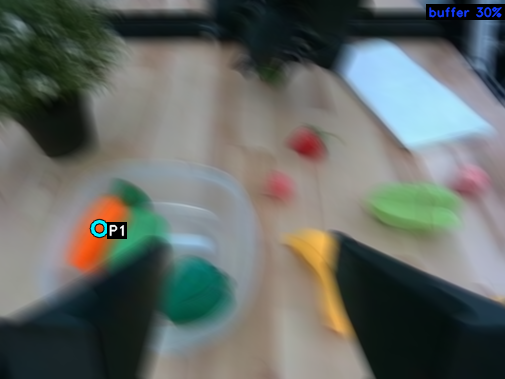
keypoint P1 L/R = left
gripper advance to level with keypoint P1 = 17.7 cm
